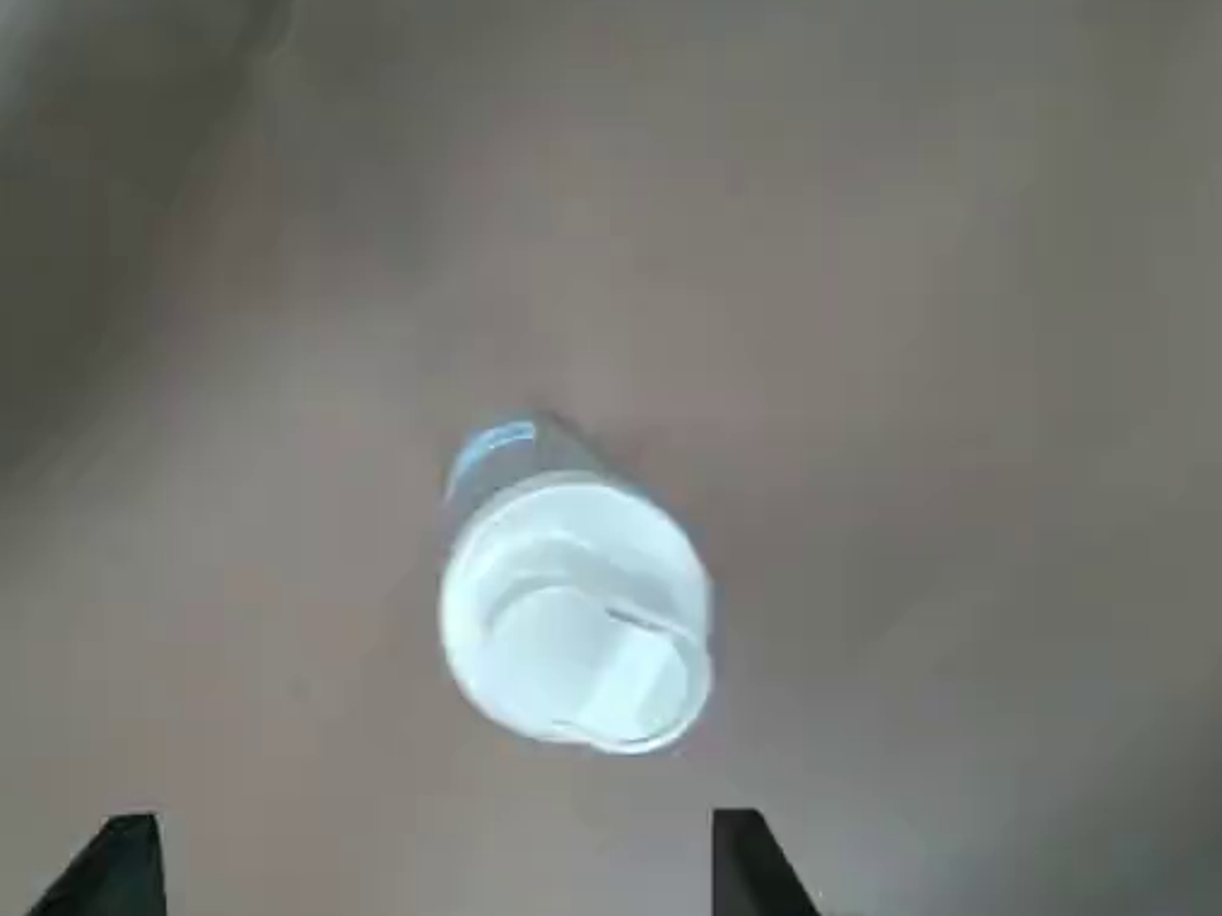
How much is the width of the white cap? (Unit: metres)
approx. 0.058 metres
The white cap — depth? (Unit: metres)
approx. 0.189 metres
